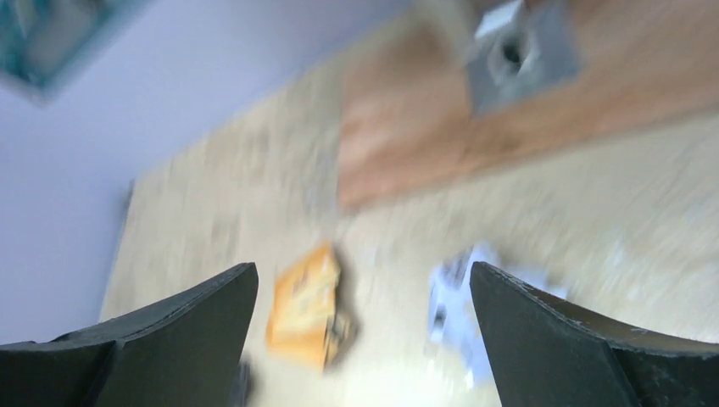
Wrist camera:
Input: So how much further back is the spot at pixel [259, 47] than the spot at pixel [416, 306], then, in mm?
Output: 220mm
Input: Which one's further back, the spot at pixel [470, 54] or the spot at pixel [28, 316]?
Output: the spot at pixel [28, 316]
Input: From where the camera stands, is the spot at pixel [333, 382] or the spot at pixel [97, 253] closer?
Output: the spot at pixel [333, 382]
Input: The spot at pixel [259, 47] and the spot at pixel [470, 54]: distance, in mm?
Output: 364mm
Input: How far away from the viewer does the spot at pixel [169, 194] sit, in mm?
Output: 719mm
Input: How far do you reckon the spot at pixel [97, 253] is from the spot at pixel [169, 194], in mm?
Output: 259mm
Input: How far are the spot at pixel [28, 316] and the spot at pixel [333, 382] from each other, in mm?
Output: 670mm
